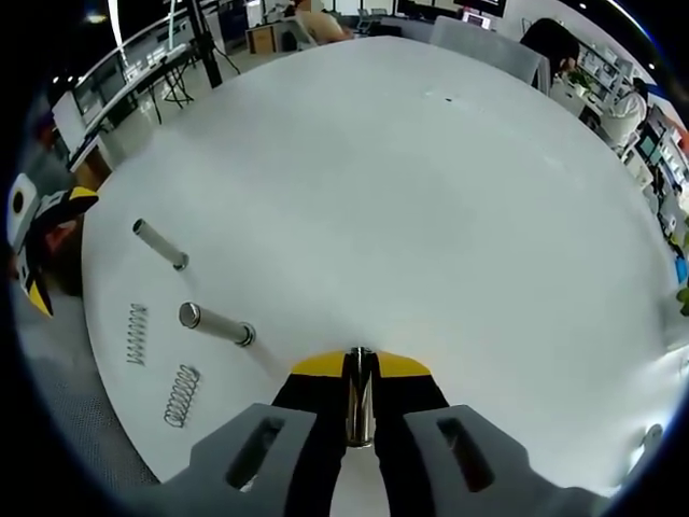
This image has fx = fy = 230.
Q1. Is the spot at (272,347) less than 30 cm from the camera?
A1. Yes

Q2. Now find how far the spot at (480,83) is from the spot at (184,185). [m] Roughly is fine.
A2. 0.62 m

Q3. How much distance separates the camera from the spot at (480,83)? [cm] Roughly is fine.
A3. 37 cm

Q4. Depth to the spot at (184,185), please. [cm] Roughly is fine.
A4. 20 cm

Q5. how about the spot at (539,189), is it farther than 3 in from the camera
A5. Yes

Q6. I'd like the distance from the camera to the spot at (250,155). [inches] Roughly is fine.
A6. 8 in

